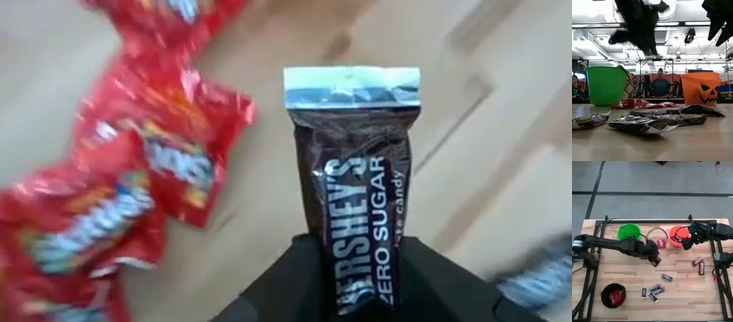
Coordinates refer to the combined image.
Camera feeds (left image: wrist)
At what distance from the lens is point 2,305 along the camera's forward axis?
0.218 metres

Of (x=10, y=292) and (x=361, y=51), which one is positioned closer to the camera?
(x=10, y=292)

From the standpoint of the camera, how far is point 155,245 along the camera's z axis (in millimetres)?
226

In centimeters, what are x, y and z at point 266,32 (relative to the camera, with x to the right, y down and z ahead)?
(-1.1, -7.3, 26.8)

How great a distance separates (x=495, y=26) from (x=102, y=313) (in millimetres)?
275

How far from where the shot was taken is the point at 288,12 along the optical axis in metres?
0.272

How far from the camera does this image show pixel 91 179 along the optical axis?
8.79 inches

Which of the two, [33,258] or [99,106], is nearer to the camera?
[33,258]

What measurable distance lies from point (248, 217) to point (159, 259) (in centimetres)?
4.9

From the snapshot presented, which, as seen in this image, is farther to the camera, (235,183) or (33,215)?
(235,183)

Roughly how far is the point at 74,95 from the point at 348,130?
195 mm

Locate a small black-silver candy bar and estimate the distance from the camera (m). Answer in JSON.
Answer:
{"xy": [352, 185], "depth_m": 0.103}

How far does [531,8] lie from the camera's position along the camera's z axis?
0.290 meters

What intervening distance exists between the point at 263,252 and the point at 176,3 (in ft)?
0.460

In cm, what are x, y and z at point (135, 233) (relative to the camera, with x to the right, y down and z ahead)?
(-7.0, 3.4, 22.2)

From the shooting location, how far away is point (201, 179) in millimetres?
242

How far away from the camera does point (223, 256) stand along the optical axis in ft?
0.800

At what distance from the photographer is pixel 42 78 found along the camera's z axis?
0.251 metres
